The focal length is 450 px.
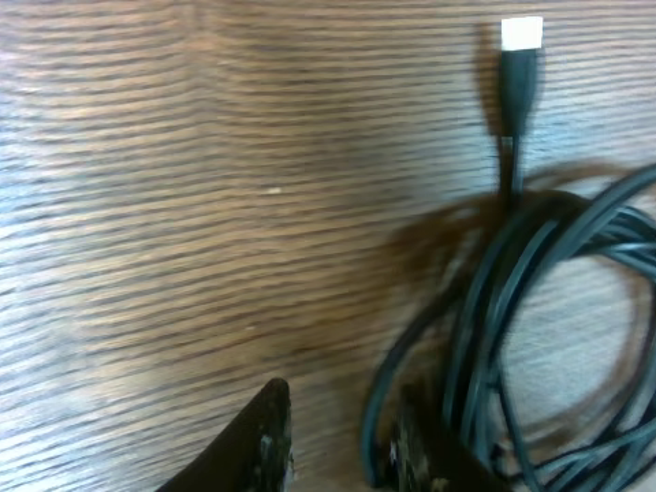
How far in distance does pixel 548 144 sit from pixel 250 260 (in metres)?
0.089

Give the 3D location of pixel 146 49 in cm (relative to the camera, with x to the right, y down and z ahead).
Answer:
(-3.6, -3.9, 8.9)

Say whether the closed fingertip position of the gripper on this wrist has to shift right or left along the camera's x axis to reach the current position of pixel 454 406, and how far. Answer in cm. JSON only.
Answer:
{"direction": "right", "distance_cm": 3.1}

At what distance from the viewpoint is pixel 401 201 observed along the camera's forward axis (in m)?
0.112

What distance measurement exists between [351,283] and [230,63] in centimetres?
5.8

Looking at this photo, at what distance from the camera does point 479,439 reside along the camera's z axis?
12.0 centimetres

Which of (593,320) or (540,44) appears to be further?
(593,320)

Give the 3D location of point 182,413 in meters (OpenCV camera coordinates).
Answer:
(-0.034, 0.039, 0.105)

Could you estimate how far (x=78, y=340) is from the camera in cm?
9.6

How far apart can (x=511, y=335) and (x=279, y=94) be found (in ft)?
0.313

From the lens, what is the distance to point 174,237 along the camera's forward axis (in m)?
0.097

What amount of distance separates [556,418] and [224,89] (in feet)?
0.469

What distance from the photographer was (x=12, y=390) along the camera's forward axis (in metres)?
0.094

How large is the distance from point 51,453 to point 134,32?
90 mm

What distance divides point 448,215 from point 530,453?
89 mm

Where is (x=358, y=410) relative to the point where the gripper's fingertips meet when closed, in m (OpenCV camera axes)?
(0.005, 0.011, 0.025)

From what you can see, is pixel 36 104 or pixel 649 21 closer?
pixel 36 104

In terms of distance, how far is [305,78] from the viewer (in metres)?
0.099

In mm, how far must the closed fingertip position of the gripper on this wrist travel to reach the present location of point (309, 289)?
28

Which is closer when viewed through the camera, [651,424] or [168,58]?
[168,58]

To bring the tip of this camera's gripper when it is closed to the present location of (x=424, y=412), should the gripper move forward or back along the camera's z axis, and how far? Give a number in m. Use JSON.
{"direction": "back", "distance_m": 0.018}

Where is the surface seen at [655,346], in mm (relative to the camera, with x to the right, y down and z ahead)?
(117, 36, 151)

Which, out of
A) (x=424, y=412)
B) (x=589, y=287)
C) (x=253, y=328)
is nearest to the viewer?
(x=424, y=412)

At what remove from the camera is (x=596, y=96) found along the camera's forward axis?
4.89 inches

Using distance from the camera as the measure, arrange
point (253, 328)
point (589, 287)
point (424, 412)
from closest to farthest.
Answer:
1. point (424, 412)
2. point (253, 328)
3. point (589, 287)

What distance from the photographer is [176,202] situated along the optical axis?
3.79 inches

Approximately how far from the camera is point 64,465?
0.100m
